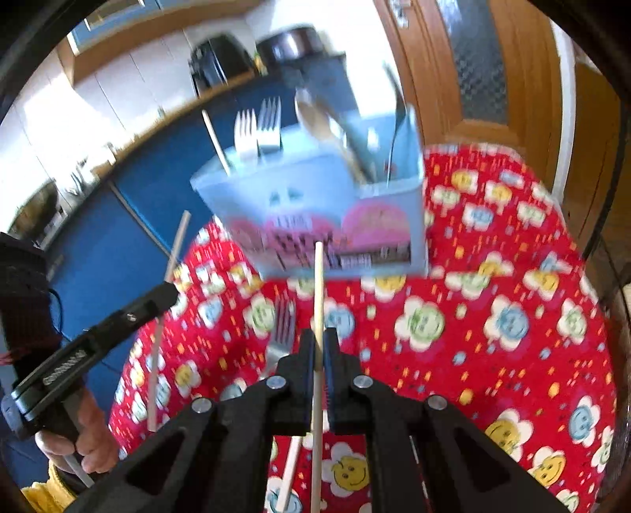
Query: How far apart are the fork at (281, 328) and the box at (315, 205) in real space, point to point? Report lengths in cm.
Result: 11.5 cm.
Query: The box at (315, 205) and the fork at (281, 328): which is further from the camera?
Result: The fork.
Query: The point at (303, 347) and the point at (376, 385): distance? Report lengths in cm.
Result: 3.7 cm.
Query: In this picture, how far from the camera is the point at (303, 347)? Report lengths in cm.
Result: 10.4 cm.
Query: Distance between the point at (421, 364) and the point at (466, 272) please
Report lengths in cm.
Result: 9.8 cm.
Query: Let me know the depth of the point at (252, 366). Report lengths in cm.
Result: 21.0 cm.
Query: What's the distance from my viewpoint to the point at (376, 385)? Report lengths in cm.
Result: 7.9 cm.
